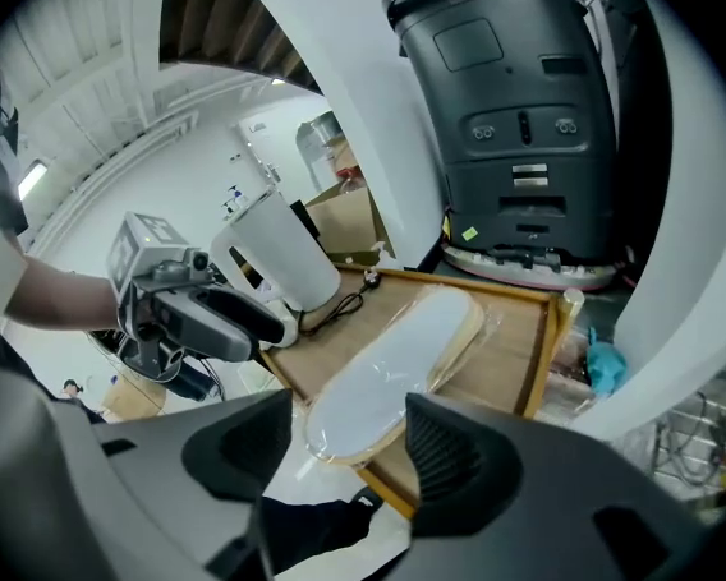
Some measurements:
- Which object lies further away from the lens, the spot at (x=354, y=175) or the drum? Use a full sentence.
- No drum in view, so I can't say.
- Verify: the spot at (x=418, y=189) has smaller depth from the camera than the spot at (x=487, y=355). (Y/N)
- N.
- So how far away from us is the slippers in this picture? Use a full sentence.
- As far as I can tell, the slippers are 208 mm from the camera.
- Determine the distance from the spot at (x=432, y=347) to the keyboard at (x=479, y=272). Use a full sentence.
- I can't see the keyboard here.
